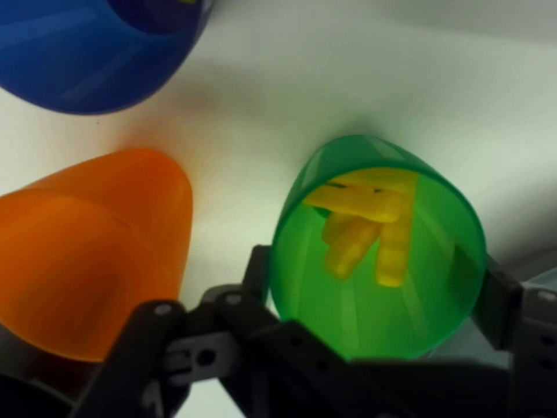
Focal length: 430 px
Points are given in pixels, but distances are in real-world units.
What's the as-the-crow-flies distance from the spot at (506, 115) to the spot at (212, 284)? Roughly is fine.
roughly 17 centimeters
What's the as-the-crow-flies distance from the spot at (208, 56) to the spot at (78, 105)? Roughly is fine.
roughly 7 centimeters
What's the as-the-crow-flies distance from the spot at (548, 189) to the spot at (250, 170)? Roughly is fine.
roughly 14 centimeters
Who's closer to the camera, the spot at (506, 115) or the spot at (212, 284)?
the spot at (506, 115)
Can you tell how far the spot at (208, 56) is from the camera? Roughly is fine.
roughly 19 centimeters
